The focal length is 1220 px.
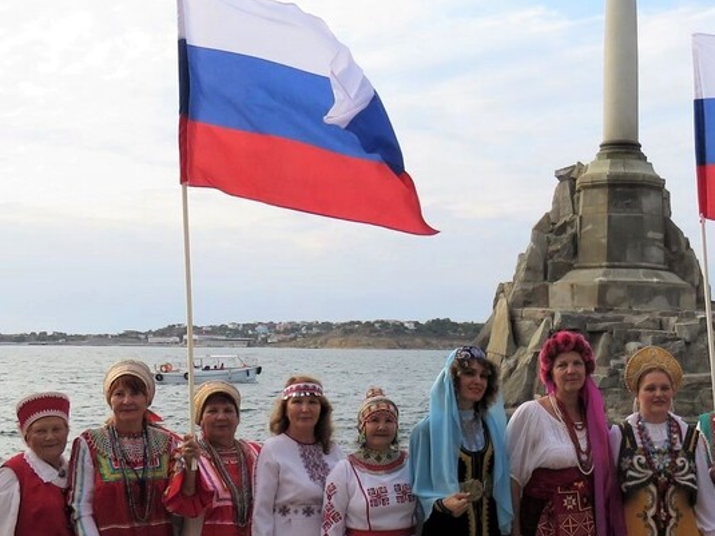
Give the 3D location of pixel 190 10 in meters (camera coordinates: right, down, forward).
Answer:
(-0.83, -1.31, 6.42)

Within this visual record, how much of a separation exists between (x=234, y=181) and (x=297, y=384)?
1.22 m

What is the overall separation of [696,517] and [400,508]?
4.52ft

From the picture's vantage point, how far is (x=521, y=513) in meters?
5.52

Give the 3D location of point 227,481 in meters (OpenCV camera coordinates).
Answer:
(-0.56, 0.94, 5.54)

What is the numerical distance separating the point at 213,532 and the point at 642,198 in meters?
21.9

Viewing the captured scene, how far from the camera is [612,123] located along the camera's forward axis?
26.9 m

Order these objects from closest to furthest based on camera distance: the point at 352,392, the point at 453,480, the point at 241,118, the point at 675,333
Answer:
the point at 453,480, the point at 241,118, the point at 675,333, the point at 352,392

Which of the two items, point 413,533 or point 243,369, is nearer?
point 413,533

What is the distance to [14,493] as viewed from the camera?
5.38 metres

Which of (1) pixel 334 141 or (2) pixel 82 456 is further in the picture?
(1) pixel 334 141

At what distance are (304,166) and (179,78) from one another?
0.75 metres

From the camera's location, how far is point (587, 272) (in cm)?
2620

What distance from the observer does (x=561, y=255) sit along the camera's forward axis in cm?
2749

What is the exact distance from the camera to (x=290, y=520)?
555cm

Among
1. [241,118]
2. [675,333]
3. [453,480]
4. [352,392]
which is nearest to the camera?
[453,480]

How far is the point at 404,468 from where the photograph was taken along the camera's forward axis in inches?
218

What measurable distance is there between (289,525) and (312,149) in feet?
6.48

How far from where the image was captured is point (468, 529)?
5.42 m

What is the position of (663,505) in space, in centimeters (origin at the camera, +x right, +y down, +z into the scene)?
(140, 110, 549)

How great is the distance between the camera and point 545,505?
544 cm

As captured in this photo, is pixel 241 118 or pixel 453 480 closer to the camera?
pixel 453 480

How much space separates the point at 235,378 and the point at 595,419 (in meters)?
66.4
